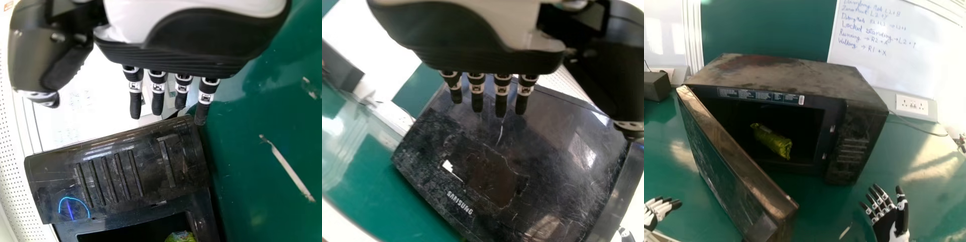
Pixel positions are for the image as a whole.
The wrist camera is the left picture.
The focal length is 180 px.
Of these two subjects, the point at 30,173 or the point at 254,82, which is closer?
the point at 254,82

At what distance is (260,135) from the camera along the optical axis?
0.466 feet

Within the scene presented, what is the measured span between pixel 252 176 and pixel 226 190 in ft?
0.259

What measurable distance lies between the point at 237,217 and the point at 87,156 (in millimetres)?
221

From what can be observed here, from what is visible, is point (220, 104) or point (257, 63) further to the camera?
point (220, 104)

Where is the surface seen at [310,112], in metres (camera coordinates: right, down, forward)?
(0.084, 0.002, 0.088)

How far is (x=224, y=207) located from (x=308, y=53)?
0.252 m

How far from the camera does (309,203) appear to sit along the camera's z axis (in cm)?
9.7

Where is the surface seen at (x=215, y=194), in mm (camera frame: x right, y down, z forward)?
(78, 140, 276)

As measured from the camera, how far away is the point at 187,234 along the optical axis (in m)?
0.268

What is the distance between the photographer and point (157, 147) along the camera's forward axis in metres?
0.242

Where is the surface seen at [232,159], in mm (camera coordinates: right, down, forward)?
(74, 58, 201)

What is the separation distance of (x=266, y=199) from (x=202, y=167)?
10.8 centimetres

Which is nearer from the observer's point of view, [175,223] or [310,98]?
[310,98]

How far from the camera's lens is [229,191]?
22.6 centimetres

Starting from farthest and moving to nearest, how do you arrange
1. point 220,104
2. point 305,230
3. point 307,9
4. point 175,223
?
point 175,223, point 220,104, point 305,230, point 307,9

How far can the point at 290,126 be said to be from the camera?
10.7 cm

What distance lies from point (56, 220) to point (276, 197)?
288 millimetres

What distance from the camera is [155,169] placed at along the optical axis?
23.8 cm

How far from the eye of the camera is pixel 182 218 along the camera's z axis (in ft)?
0.904

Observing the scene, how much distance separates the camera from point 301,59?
0.085 metres

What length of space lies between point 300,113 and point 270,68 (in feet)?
0.120

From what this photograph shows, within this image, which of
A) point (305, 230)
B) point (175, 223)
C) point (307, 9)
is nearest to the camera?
point (307, 9)
